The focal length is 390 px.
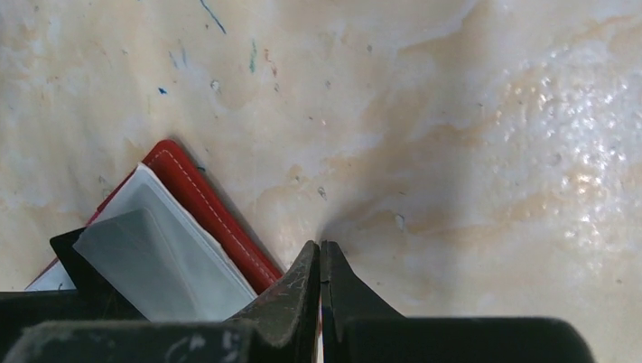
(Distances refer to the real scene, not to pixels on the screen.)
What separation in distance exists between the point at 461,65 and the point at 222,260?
118 mm

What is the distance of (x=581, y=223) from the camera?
0.117 metres

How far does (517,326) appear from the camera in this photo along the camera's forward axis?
0.033 m

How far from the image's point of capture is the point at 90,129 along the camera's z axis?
7.10 inches

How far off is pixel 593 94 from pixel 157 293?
180mm

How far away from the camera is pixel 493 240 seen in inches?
5.04

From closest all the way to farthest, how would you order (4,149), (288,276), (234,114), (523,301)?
(288,276) → (523,301) → (234,114) → (4,149)

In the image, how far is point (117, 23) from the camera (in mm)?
158

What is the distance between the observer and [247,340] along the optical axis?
34 millimetres

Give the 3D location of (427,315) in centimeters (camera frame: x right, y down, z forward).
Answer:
(4.2, 5.2, 14.9)

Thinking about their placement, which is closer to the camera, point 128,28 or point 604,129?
point 604,129

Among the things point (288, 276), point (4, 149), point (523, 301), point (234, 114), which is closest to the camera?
point (288, 276)

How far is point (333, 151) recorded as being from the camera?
140mm

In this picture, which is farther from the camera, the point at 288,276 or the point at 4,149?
the point at 4,149

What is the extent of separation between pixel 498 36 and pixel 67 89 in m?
0.178

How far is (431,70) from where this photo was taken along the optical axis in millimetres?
120

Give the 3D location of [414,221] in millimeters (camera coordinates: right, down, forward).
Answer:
(33, 14, 136)

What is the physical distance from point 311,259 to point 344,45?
0.228ft

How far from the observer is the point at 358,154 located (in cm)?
13.7

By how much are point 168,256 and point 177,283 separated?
0.50 inches

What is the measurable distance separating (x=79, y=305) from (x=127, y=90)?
0.335 feet

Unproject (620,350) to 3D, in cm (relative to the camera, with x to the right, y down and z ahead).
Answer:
(9.9, 5.6, 12.2)

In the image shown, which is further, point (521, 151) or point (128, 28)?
point (128, 28)
